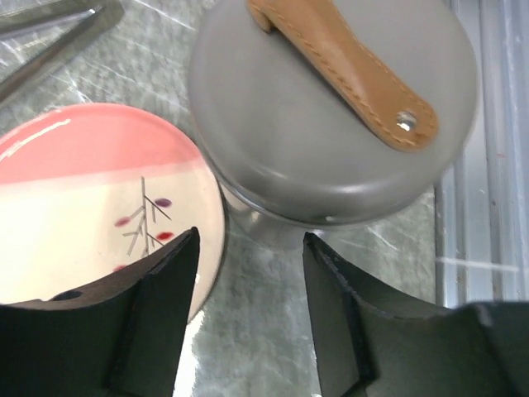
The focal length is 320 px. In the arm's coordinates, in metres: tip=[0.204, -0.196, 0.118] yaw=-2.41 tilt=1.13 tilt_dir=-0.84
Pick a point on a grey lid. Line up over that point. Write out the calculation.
Grey lid: at (282, 140)
Where the gripper would land: (255, 257)
Offset right in the picture ≈ 0.011 m
Offset up in the picture ≈ 0.023 m
Picture right, in the arm's axes = (cos(yaw), sin(yaw)) = (cos(-2.41), sin(-2.41)) = (-0.744, -0.668)
Picture up, in the arm's axes = (-sin(yaw), cos(yaw)) = (0.668, -0.744)
Move = offset right × picture right + offset up × picture up = 0.011 × (-0.744, -0.668) + 0.023 × (0.668, -0.744) = (0.007, -0.024) m
Target = tip + move = (0.204, -0.196) + (0.007, -0.024) = (0.211, -0.220) m
Distance to move = √(0.007² + (-0.024)²) = 0.025 m
Lined up already (within 0.02 m)? 0.025 ≥ 0.02, so no
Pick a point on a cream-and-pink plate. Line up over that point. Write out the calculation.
Cream-and-pink plate: at (103, 181)
Where the gripper would land: (255, 257)
Offset right in the picture ≈ -0.123 m
Offset up in the picture ≈ 0.056 m
Picture right, in the arm's axes = (cos(yaw), sin(yaw)) = (cos(-2.41), sin(-2.41)) = (-0.744, -0.668)
Picture up, in the arm's axes = (-sin(yaw), cos(yaw)) = (0.668, -0.744)
Move = offset right × picture right + offset up × picture up = -0.123 × (-0.744, -0.668) + 0.056 × (0.668, -0.744) = (0.129, 0.041) m
Target = tip + move = (0.204, -0.196) + (0.129, 0.041) = (0.333, -0.155) m
Distance to move = √(0.129² + 0.041²) = 0.135 m
Lined up already (within 0.02 m)? 0.135 ≥ 0.02, so no
